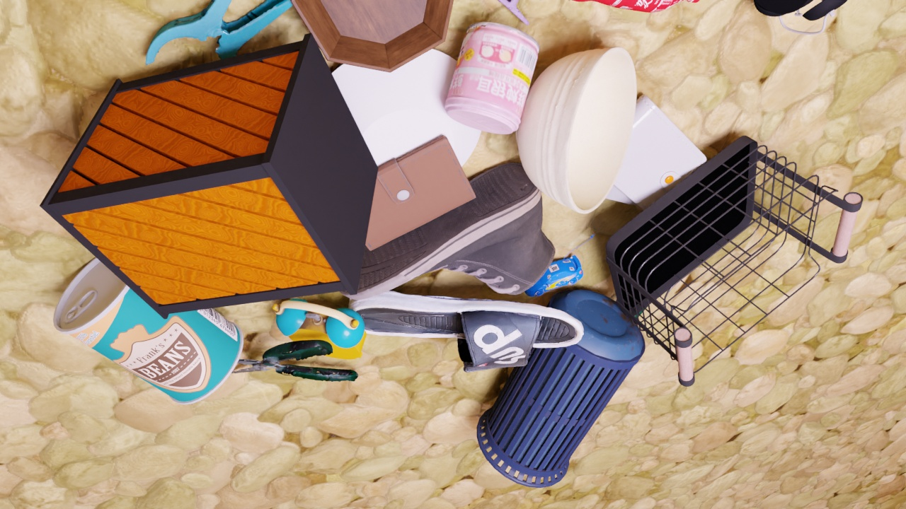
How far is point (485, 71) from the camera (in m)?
0.528
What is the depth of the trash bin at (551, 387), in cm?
84.9
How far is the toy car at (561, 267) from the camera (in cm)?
76.8
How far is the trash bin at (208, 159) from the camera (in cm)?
50.7
